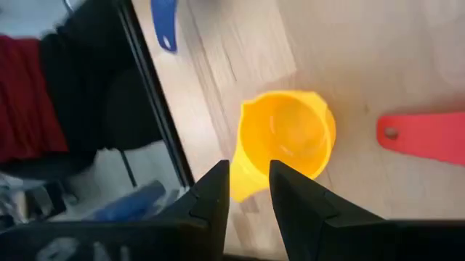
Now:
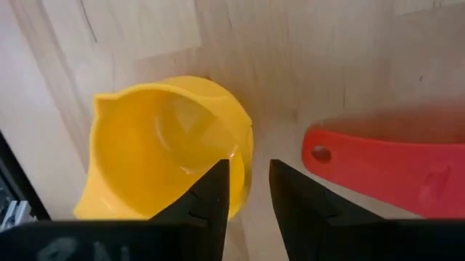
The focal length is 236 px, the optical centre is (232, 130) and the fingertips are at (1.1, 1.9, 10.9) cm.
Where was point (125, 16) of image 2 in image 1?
[252, 63]
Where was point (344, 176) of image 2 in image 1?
[411, 146]
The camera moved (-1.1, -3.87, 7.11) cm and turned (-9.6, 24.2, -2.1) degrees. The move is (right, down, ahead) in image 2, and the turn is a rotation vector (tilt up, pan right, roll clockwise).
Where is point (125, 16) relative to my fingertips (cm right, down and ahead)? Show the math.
Match in image 1: (252, 63)
Lens distortion: small
Corrected for the turn = (252, 63) rotated by (9.6, -24.2, 2.1) degrees = (150, 11)
Parallax in x = 150 - 125 = 25 px
Pixels from centre = 150 - 232 = -82 px
Depth = (focal length * move right - pixels from centre * move ahead) / parallax = (236 * (-1.1) - (-82) * 7.11) / 25 = (-259.6 - (-583.02)) / 25 = 323.42 / 25 = 12.9 cm
Right of the camera ≈ -6.0 cm
Down from the camera ≈ -6.3 cm
From the fingertips = (right, down, depth) - fingertips = (-6.0, -6.3, 12.9) - (1.1, 1.9, 10.9) = (-7.1, -8.2, 2.0) cm
Would closing now pinch that exact spot? no
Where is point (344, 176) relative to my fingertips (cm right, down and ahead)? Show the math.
Match in image 1: (411, 146)
Lens distortion: small
Corrected for the turn = (411, 146) rotated by (9.6, -24.2, 2.1) degrees = (286, 110)
Parallax in y = 110 - 176 = -66 px
Pixels from centre = 110 - 130 = -20 px
Depth = (focal length * move down - pixels from centre * move ahead) / parallax = (236 * (-3.87) - (-20) * 7.11) / (-66) = (-913.32 - (-142.2)) / (-66) = -771.12 / (-66) = 11.7 cm
Right of the camera = (x - centre x) * depth / focal length = (344 - 232) * 11.7 / 236 = 5.6 cm
Down from the camera = (y - centre y) * depth / focal length = (176 - 130) * 11.7 / 236 = 2.3 cm
From the fingertips = (right, down, depth) - fingertips = (5.6, 2.3, 11.7) - (1.1, 1.9, 10.9) = (4.5, 0.4, 0.8) cm
Would closing now pinch that exact spot? maybe
